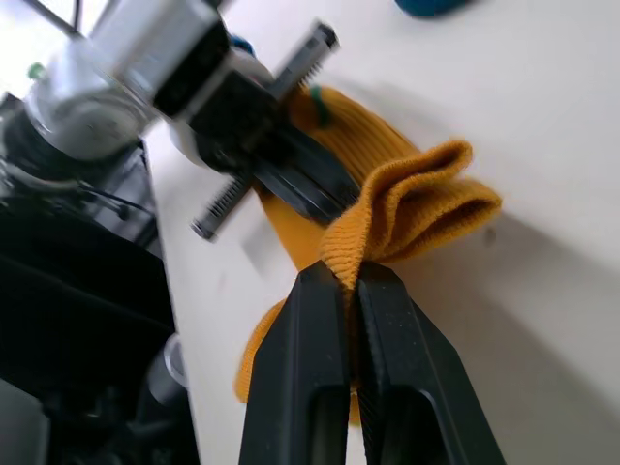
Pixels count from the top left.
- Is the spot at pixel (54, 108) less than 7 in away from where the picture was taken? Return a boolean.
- False
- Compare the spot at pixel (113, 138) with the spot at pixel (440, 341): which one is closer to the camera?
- The spot at pixel (440, 341).
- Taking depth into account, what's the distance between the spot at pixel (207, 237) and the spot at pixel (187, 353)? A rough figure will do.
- 3 in.
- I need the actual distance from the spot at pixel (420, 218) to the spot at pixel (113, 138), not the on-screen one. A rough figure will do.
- 9 in.
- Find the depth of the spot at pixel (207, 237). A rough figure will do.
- 8 in.
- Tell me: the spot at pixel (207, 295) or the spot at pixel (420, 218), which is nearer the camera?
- The spot at pixel (420, 218).
